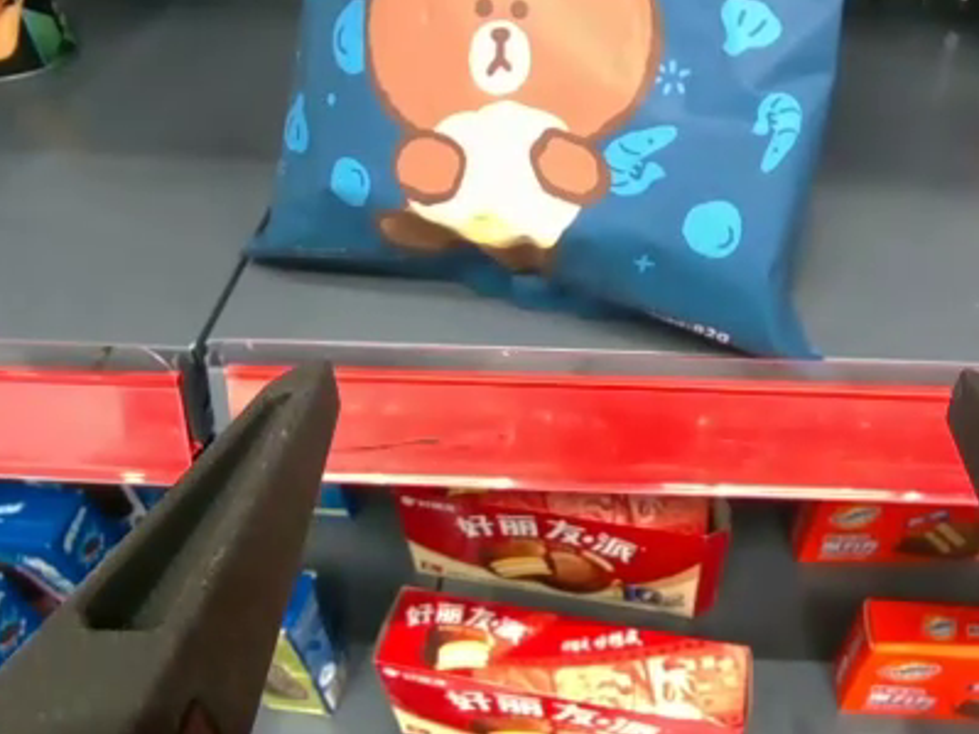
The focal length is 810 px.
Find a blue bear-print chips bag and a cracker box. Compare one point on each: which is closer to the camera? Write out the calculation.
Blue bear-print chips bag: at (555, 123), depth ≈ 21.0 cm
Cracker box: at (587, 695), depth ≈ 48.2 cm
Depths: 21.0 < 48.2
Answer: blue bear-print chips bag
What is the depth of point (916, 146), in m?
0.34
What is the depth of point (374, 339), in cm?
25.5
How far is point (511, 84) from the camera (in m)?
0.21
